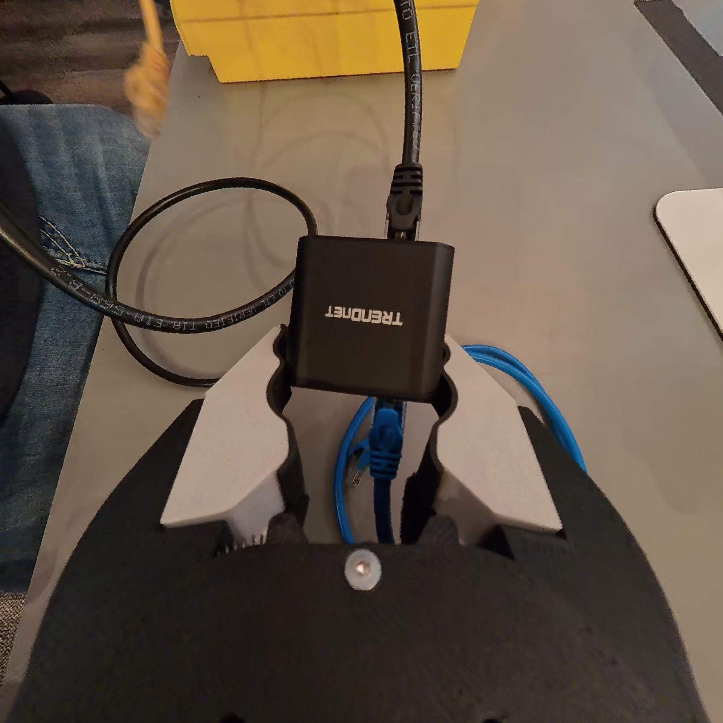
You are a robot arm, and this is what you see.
What depth does the camera see point column 604, row 136 at? Use a full sentence. Answer: The distance from the camera to point column 604, row 136 comes out to 29.7 centimetres.
As seen in the photo, which lies farther from the camera: point column 87, row 456 or point column 322, row 196? Use a full sentence. Answer: Comparing how far point column 87, row 456 and point column 322, row 196 are from the camera, the farther is point column 322, row 196.
Which is closer to the camera if you compare point column 96, row 122 and point column 331, row 437? Use a full sentence. Answer: Looking at point column 96, row 122 and point column 331, row 437, what sits nearer the lens is point column 331, row 437.
In this image, is point column 635, row 407 over 10 centimetres away from the camera? Yes or no? Answer: yes
Give the depth of point column 81, row 497 relative to the camera. Use a full sentence. Answer: The camera sees point column 81, row 497 at a depth of 18.5 centimetres.
Based on this photo, what's the distance between point column 81, row 497 and point column 604, row 136? Use a full sentence. Answer: The distance separating point column 81, row 497 and point column 604, row 136 is roughly 52.1 centimetres.
